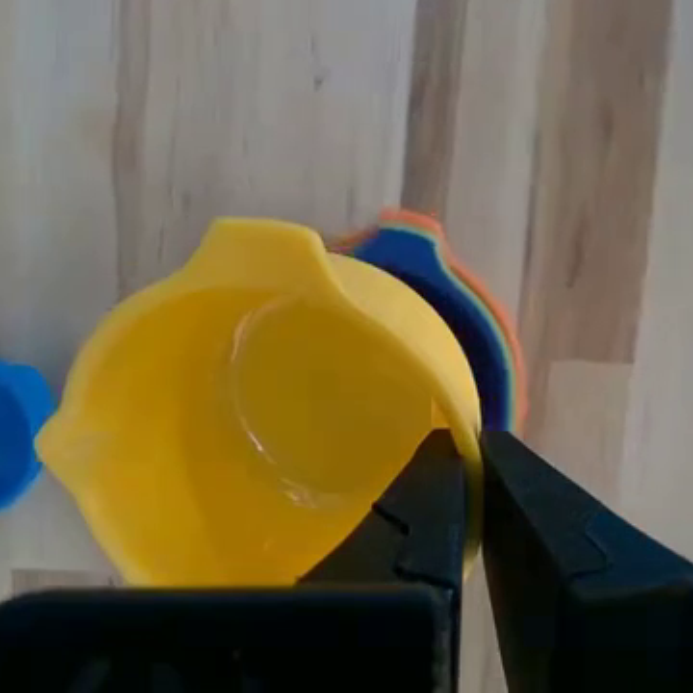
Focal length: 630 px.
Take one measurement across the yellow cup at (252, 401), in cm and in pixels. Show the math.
Real size ≈ 7.2 cm
Edge pixels: (39, 456), (459, 350)
Size in pixels = √((459 − 39)² + (456 − 350)²) = 433 px
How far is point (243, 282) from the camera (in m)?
0.094
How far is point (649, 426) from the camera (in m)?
0.228
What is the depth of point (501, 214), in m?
0.218
